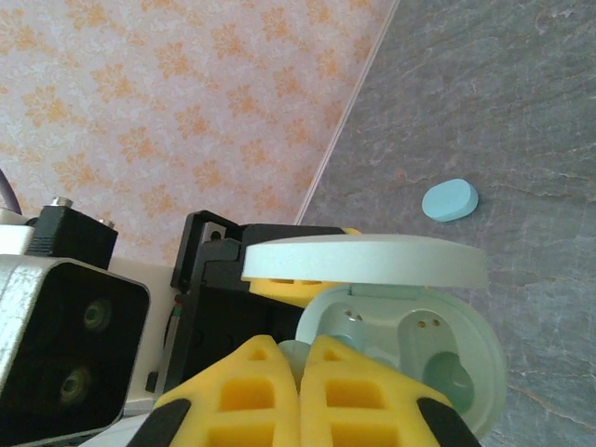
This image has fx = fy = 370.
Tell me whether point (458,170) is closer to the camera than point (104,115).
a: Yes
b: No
a

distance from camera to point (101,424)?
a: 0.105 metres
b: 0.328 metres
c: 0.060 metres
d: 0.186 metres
a

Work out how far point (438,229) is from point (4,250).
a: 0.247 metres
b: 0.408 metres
b

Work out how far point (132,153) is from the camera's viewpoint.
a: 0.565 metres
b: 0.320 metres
a

